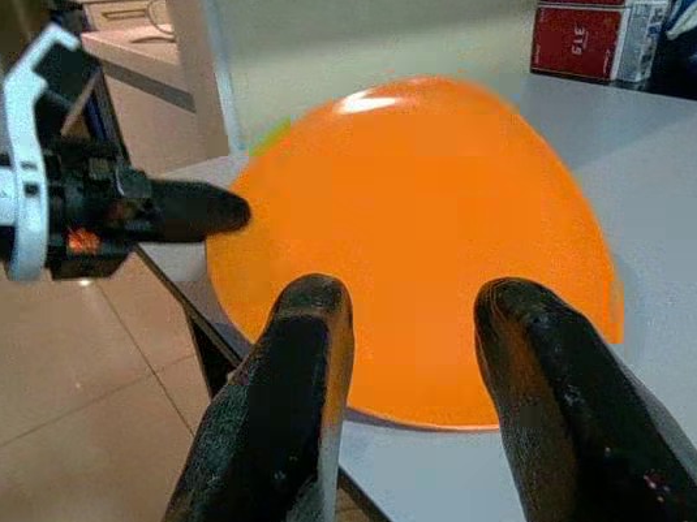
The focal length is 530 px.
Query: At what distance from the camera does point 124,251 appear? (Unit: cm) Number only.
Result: 23.4
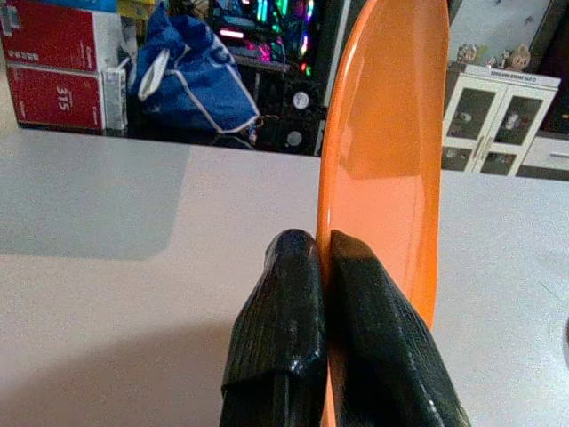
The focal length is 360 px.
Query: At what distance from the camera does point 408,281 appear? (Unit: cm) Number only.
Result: 22.7
